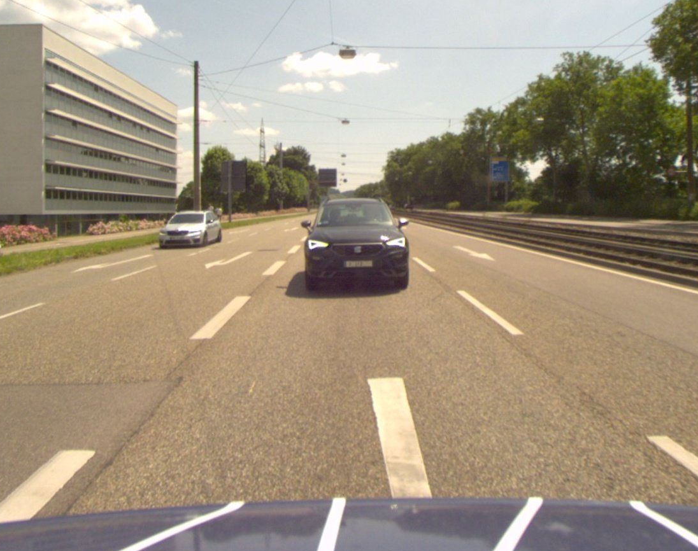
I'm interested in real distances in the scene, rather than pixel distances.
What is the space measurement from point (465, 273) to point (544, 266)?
2410mm

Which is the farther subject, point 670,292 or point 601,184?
point 601,184

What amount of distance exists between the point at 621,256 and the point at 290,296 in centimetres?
1145

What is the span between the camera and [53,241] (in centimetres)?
2679

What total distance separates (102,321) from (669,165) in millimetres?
50517

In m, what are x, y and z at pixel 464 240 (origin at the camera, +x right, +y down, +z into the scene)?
(4.42, -1.44, 22.40)

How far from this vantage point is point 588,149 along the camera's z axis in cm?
5919

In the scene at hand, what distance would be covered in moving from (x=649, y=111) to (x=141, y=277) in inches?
1903

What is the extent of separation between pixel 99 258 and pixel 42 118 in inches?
2557

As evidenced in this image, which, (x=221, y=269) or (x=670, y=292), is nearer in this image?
(x=670, y=292)

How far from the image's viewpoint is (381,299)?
32.0 feet

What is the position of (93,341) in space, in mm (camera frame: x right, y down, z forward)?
(-3208, 802, 7368)

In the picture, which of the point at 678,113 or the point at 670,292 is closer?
the point at 670,292

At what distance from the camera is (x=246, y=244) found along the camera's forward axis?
24.3 metres

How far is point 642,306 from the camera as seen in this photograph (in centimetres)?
857

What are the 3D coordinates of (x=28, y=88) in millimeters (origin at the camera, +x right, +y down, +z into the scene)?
(-41656, -24408, 72198)

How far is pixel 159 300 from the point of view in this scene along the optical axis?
10373mm

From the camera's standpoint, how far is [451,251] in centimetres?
1780

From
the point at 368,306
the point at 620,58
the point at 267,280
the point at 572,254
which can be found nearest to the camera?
the point at 368,306

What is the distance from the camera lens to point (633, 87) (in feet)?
159

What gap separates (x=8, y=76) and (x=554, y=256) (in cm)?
7942

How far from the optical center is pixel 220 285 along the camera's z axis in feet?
40.2

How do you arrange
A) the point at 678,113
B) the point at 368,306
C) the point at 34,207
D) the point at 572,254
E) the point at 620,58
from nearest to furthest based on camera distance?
1. the point at 368,306
2. the point at 572,254
3. the point at 678,113
4. the point at 620,58
5. the point at 34,207
